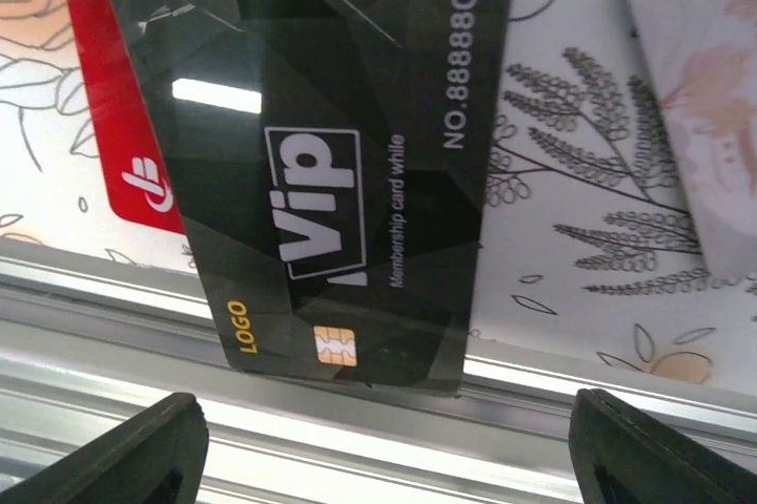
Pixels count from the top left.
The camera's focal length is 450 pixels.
tool tip to the red card @ [138, 186], in tool frame
Use a full sentence.
To touch the red card @ [138, 186], the robot must shift its gripper 1.8 inches left, 1.9 inches up and 0.2 inches forward.
For the next grasp on the black VIP card @ [324, 131], shift left or shift right? Use a full sentence.
Relative to the end effector, the black VIP card @ [324, 131] falls on the left.
